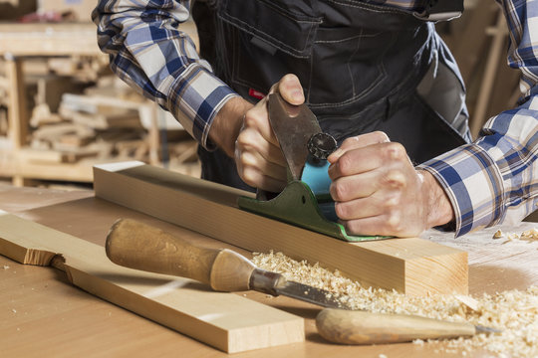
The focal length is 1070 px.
- What's the distance to the shirt cuff @ x=469, y=186 from the camera position (centimeters)? Round it.
- about 119 centimeters
- What's the distance to the chisel wooden handle @ x=384, y=326 from the camera position (centimeters)? Round it.
- about 97 centimeters
- What's the distance between the chisel wooden handle @ x=384, y=326 and the spot at x=408, y=228 (centimeters)? Round it.
- about 19 centimeters
- How far away does the long wooden plank @ x=282, y=237 sit from the point where this was shot (centimeters)? Round it.
- about 119 centimeters
- In this picture, how far from the camera is the hand plane (centimeters)? Round it.
- about 119 centimeters
- whether the spot at x=234, y=267 is farther from the viewer than the spot at x=258, y=80
Answer yes or no.
- no
- Where along the depth axis is the spot at x=408, y=228, counting from the camera (centimeters)? Round it.
- about 113 centimeters
